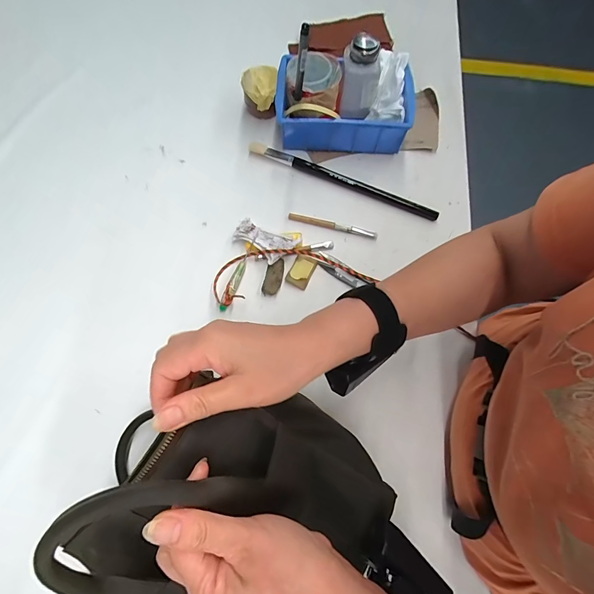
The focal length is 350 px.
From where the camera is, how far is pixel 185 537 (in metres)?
0.209

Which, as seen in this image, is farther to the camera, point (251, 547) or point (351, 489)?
point (351, 489)

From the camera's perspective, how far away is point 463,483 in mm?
355

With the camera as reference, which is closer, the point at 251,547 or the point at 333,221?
the point at 251,547

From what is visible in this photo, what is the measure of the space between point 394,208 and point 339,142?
0.430 ft

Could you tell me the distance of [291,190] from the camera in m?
0.532

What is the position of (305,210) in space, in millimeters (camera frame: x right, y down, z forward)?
(13, -127, 517)

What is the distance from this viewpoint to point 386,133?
51.3 cm

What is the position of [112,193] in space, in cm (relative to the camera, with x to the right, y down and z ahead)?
(-27.6, -15.6, 53.6)

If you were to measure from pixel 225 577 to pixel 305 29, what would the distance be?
1.682ft

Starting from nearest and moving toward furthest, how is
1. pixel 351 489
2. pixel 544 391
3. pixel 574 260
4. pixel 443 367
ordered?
pixel 544 391 < pixel 574 260 < pixel 351 489 < pixel 443 367

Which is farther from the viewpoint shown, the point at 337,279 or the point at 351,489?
the point at 337,279

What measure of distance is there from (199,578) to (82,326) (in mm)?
385

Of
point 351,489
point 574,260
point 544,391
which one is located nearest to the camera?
point 544,391

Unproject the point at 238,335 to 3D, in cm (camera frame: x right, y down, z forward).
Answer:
(-4.1, 2.6, 24.6)

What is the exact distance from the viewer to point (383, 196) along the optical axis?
52.3 cm

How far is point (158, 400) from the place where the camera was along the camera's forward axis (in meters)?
0.244

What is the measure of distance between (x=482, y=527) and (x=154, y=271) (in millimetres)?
490

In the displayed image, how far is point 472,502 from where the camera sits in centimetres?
33.9

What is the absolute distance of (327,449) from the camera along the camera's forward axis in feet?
1.019

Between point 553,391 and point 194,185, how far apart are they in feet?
1.659

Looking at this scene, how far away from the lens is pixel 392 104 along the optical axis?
20.61 inches

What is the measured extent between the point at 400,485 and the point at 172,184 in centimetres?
51.4
